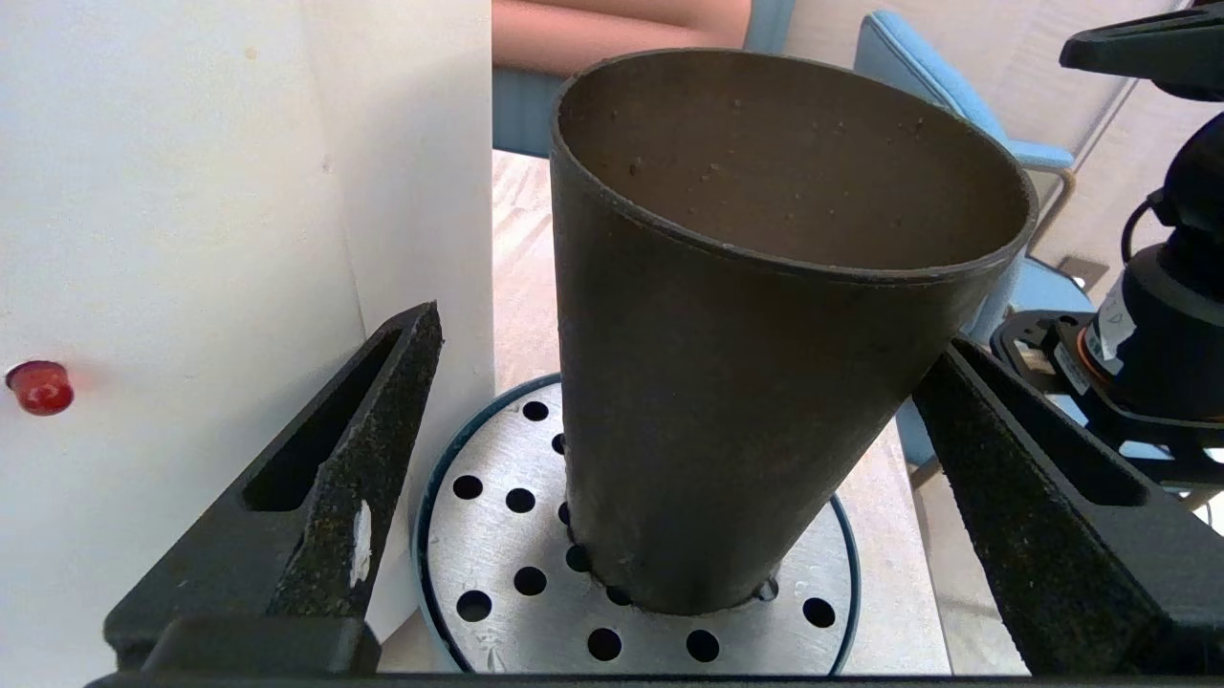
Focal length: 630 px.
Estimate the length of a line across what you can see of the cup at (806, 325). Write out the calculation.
Actual size ≈ 6.5 cm
Edges: (560, 338), (969, 318)
Size in pixels = √((969 − 560)² + (338 − 318)²) = 409 px
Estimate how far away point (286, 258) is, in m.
0.094
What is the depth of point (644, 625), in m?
0.154
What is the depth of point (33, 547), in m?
0.093
